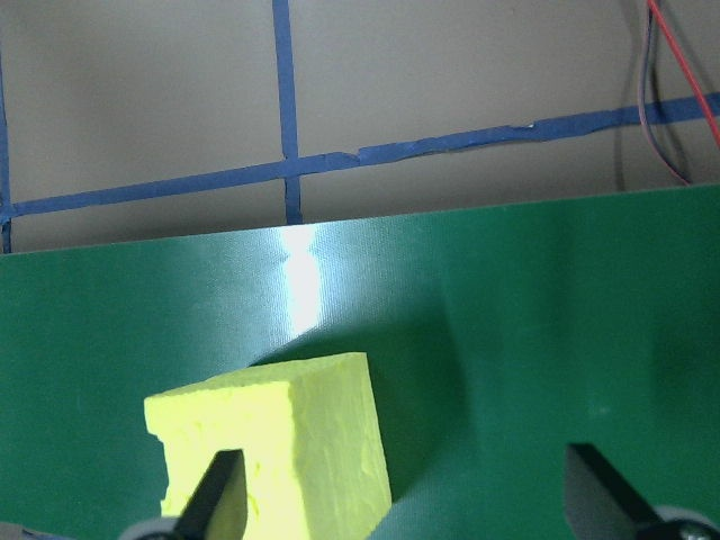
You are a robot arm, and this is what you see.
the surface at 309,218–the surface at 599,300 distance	7 in
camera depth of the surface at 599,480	5 in
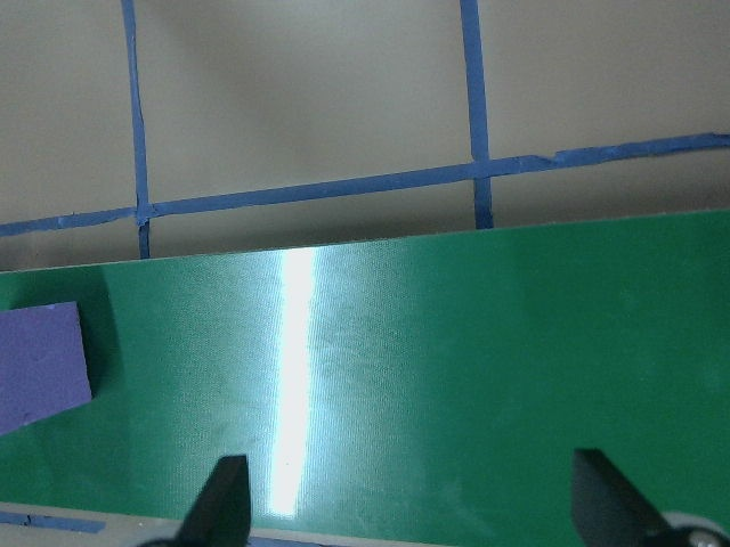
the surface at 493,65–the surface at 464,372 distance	7 in
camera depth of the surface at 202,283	12 in
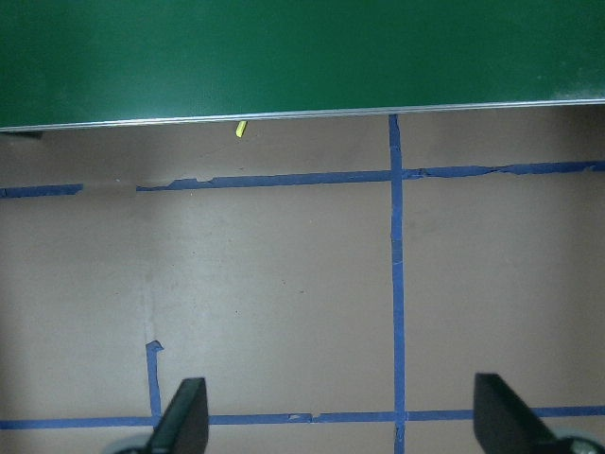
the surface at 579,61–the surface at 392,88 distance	6 in
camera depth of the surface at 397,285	17 in
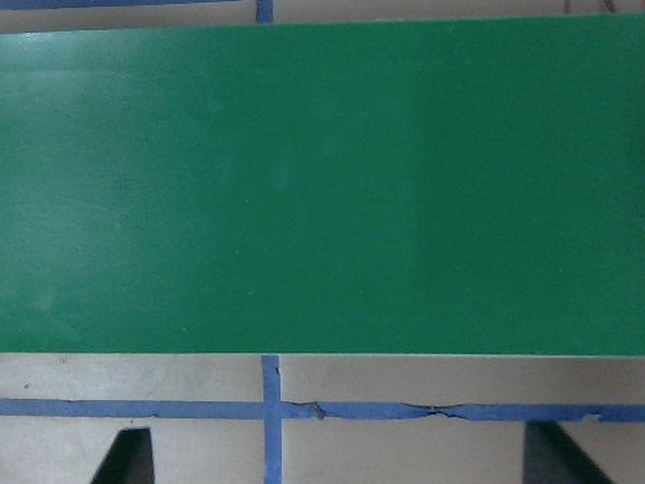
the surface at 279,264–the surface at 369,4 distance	6 in
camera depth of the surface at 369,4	13 in
